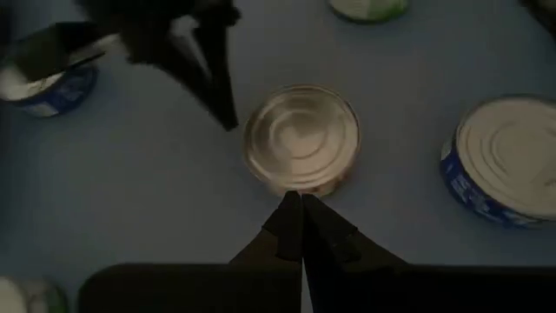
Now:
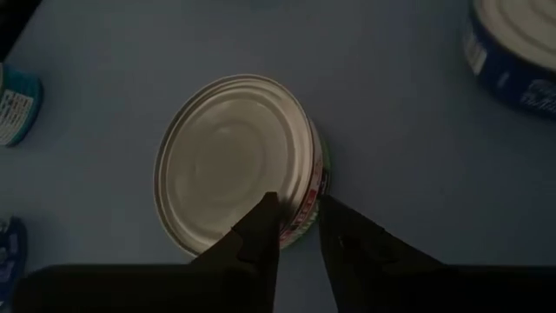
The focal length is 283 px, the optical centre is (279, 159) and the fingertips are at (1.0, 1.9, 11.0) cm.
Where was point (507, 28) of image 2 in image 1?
[466, 154]
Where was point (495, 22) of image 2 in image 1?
[460, 146]
